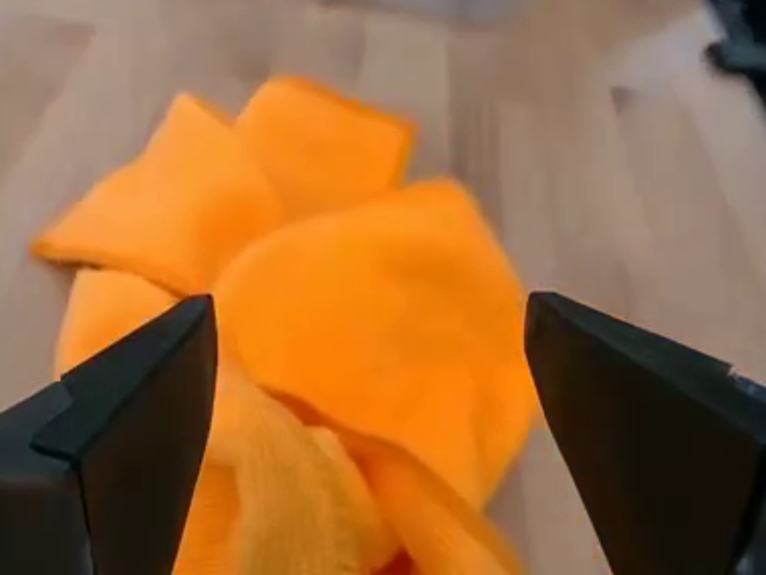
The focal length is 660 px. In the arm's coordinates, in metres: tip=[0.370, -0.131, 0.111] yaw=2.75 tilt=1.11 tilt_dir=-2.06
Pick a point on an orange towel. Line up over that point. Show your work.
Orange towel: pixel (323, 293)
Going straight down, the gripper lands at: (300, 485)
Offset right in the image ≈ 0.006 m
Offset up in the image ≈ 0.054 m
Image right, in the arm's axes = (cos(yaw), sin(yaw)) = (cos(2.75), sin(2.75)) = (-0.924, 0.382)
Image up, in the arm's axes = (-sin(yaw), cos(yaw)) = (-0.382, -0.924)
Move = offset right × image right + offset up × image up = 0.006 × (-0.924, 0.382) + 0.054 × (-0.382, -0.924) = (-0.026, -0.048) m
Target = tip + move = (0.370, -0.131) + (-0.026, -0.048) = (0.344, -0.179) m
Length of the move = √((-0.026)² + (-0.048)²) = 0.055 m
Lined up before the move (within 0.02 m)? 0.055 ≥ 0.02, so no
